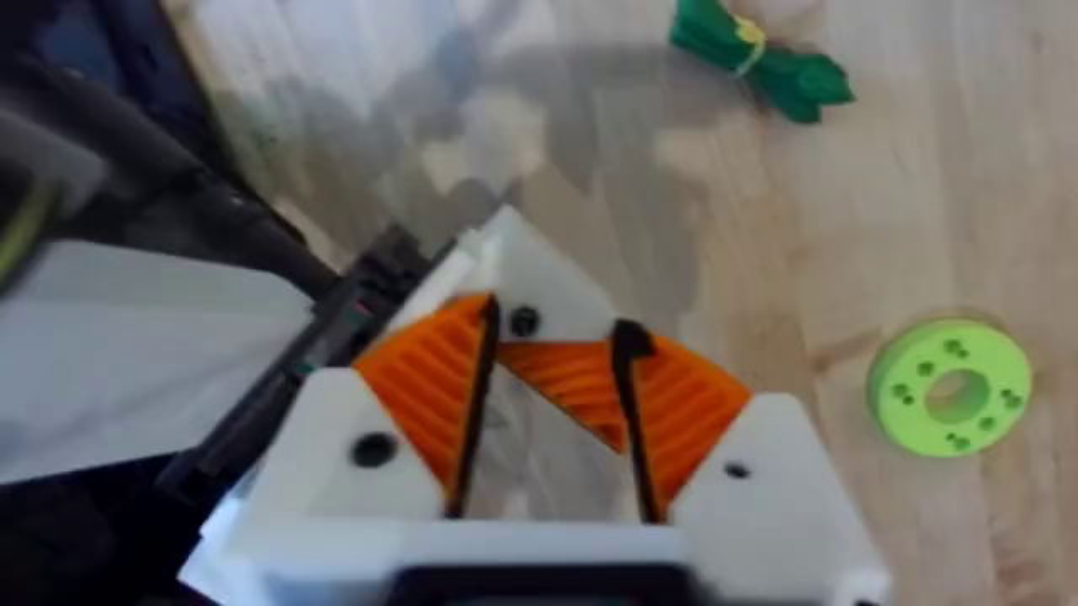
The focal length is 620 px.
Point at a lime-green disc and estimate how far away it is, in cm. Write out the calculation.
Pixel: (952, 376)
Opposite edges: (885, 428), (1017, 345)
Size in the image = √((1017 − 885)² + (428 − 345)²) = 156 px
Actual size ≈ 8.7 cm
Distance = focal length × actual size ÷ size in the image = 620 × 8.7 ÷ 156 = 34.6 cm
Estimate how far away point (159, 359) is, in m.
0.16
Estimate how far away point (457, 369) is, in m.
0.17
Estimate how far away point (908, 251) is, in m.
0.36
